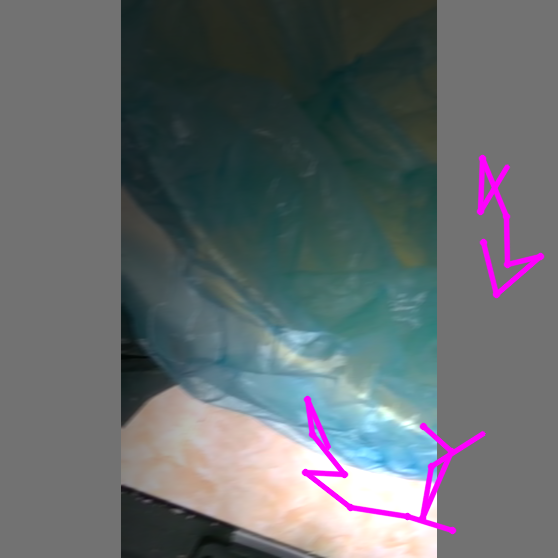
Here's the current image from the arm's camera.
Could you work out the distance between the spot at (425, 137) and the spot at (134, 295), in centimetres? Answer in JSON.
{"estimate_cm": 24.3}
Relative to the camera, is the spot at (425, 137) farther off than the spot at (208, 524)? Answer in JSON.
{"estimate": false}
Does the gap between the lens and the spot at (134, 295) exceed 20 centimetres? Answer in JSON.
{"estimate": false}
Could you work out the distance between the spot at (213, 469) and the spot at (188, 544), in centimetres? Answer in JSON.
{"estimate_cm": 6.7}
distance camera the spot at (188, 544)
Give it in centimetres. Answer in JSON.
{"estimate_cm": 35.4}
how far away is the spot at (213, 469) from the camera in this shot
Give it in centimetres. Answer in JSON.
{"estimate_cm": 34.9}
